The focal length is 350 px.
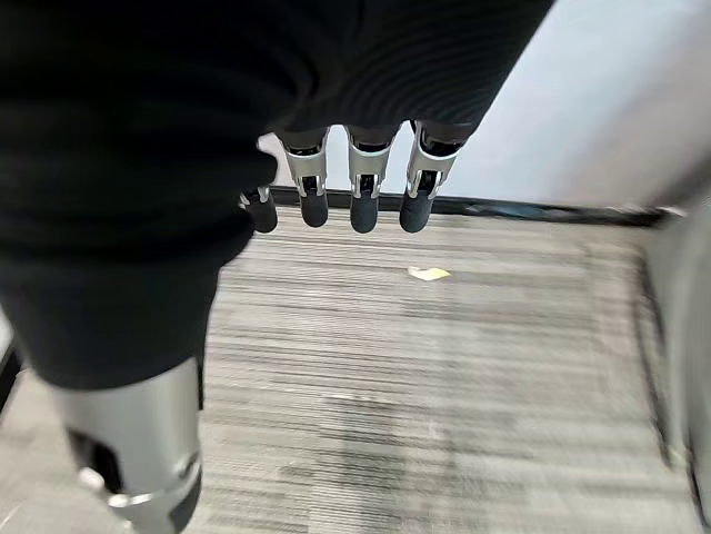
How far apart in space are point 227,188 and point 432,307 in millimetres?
539

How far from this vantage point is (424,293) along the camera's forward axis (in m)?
0.583

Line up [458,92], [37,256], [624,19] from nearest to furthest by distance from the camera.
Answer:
[37,256], [458,92], [624,19]

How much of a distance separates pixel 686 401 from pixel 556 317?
0.607 feet

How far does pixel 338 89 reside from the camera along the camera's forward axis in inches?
2.87

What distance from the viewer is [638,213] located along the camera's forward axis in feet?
1.924

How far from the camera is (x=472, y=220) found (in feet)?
2.079

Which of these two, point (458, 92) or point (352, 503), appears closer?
point (458, 92)

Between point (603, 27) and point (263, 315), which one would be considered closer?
point (603, 27)

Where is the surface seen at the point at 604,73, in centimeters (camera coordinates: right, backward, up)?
(32.0, -42.1, 25.5)

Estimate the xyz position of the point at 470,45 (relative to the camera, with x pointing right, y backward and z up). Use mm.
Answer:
(25, -68, 46)

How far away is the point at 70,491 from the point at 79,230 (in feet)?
2.325

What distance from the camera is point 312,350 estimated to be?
56.9 cm

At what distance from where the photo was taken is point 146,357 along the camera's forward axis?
6.2 cm

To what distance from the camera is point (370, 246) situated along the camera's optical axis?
63.3cm

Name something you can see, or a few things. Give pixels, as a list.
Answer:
- pale scrap [430, 274]

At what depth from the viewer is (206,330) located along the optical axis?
0.075 meters

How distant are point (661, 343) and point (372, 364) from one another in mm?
418
